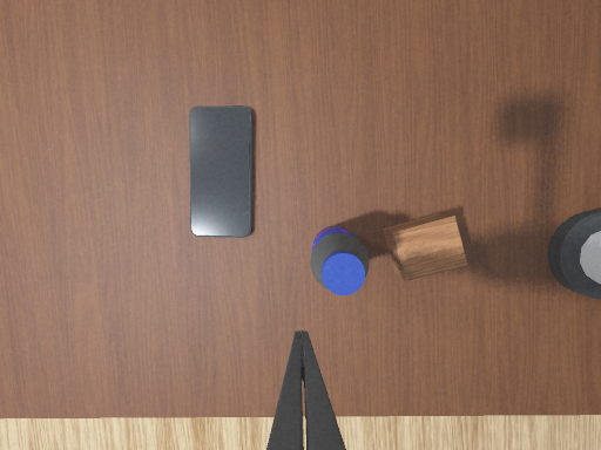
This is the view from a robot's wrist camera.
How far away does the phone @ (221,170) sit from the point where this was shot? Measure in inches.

Looks like 13.2in.

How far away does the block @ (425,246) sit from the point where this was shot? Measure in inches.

Looks like 11.4in.

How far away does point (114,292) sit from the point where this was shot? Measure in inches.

Looks like 14.2in.

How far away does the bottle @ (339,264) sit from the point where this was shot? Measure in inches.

Looks like 8.4in.

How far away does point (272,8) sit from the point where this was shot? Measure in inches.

Looks like 12.9in.

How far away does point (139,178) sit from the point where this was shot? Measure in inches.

Looks like 13.7in.

